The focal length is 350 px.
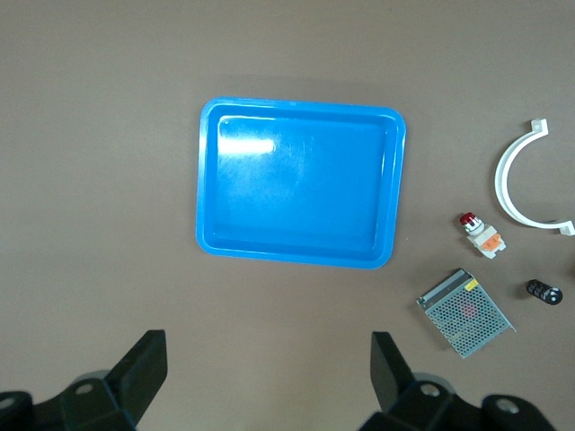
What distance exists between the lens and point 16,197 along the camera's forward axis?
63.3cm

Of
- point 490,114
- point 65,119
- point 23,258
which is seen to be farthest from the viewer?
point 23,258

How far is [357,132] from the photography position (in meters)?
0.583

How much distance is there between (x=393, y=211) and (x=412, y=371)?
0.304 meters

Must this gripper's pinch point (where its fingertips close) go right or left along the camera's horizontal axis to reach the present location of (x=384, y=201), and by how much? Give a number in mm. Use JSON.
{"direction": "right", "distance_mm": 167}

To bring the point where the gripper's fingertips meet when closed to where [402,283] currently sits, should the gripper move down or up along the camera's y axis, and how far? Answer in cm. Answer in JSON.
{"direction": "down", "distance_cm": 5.1}

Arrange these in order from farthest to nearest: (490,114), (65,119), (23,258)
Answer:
(23,258), (65,119), (490,114)

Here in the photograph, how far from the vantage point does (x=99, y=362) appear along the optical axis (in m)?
0.668

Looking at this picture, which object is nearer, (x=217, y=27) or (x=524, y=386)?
(x=217, y=27)

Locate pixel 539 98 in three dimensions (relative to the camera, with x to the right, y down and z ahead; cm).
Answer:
(40.4, -19.6, 55.9)

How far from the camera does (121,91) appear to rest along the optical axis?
0.597 meters

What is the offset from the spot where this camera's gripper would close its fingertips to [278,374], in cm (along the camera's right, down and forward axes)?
(-1.1, 22.9, 48.5)

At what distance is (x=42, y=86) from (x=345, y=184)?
55.5cm

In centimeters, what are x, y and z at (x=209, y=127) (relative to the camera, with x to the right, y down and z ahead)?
(-13.4, -15.2, 57.9)

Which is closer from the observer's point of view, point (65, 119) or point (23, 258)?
point (65, 119)

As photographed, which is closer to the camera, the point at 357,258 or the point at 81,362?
the point at 357,258

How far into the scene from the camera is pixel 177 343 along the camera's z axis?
65.3cm

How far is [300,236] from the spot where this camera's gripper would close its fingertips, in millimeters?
450

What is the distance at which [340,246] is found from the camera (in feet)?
2.002

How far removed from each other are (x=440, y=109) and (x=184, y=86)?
0.431 meters

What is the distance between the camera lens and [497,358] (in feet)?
2.037

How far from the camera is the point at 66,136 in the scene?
61.3cm

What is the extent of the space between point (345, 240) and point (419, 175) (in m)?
0.166

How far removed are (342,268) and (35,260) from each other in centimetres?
57.2

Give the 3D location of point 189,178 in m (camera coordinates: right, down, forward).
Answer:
(-0.178, -0.072, 0.610)

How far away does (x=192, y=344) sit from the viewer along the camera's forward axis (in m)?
0.651

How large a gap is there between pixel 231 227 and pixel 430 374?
0.449 metres
